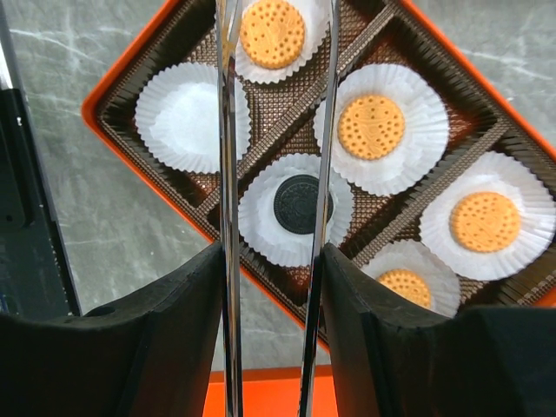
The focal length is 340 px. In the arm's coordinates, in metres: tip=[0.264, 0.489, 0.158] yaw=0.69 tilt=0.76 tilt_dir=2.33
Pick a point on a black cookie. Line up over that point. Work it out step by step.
Black cookie: pixel (296, 195)
Spot straight below the gripper: (290, 212)
Offset right in the image ≈ 0.004 m
Offset up in the image ≈ 0.013 m
Image right, in the arm's axes = (cos(yaw), sin(yaw)) = (cos(0.69), sin(0.69)) = (0.771, 0.637)
Image up, in the arm's axes = (-sin(yaw), cos(yaw)) = (-0.637, 0.771)
Move = offset right × image right + offset up × image up = 0.004 × (0.771, 0.637) + 0.013 × (-0.637, 0.771) = (-0.005, 0.013) m
Target = tip + move = (0.264, 0.489) + (-0.005, 0.013) = (0.259, 0.502) m
Distance to move = √((-0.005)² + 0.013²) = 0.014 m
Lined up before the move (within 0.02 m)? 0.014 < 0.02, so yes
